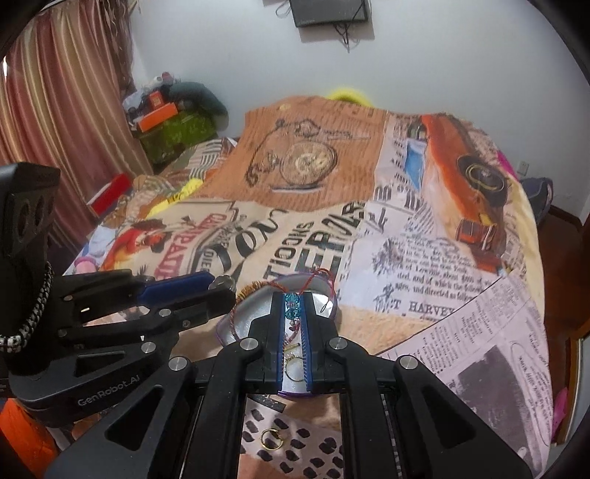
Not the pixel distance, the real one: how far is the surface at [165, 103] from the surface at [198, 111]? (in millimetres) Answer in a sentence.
I get 279 millimetres.
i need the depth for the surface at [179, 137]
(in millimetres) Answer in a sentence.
The surface at [179, 137] sits about 1300 millimetres away.
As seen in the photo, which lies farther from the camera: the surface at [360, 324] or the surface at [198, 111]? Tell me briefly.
Looks like the surface at [198, 111].
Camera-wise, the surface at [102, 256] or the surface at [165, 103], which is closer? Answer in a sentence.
I'd say the surface at [102, 256].
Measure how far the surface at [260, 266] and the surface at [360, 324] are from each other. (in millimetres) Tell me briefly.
Roughly 117 millimetres.
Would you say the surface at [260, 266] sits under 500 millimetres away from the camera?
yes
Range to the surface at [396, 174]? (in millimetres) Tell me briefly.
395 millimetres or so.
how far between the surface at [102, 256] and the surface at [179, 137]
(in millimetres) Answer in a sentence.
They're about 1039 millimetres apart.
